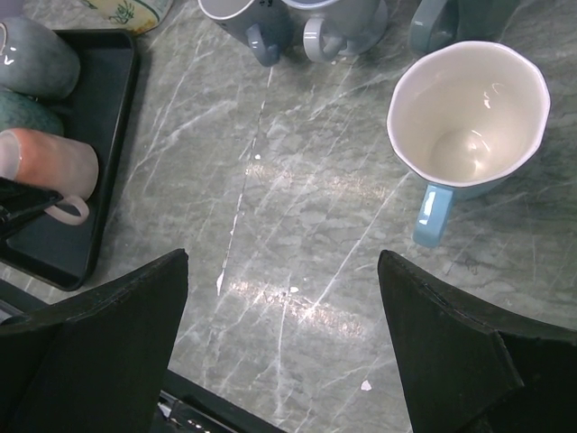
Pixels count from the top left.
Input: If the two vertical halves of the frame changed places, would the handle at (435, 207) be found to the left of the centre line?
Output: Yes
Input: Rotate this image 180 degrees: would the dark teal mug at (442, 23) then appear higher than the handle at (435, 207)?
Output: No
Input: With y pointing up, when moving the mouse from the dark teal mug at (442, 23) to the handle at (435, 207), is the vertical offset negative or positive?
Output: Negative
